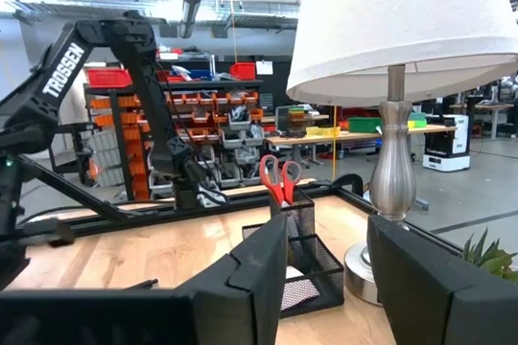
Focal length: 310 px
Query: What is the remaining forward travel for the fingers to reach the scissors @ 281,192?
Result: ~15.2 inches
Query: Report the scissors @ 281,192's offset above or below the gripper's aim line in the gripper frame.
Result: down by 6.3 inches
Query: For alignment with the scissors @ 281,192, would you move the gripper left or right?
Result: left
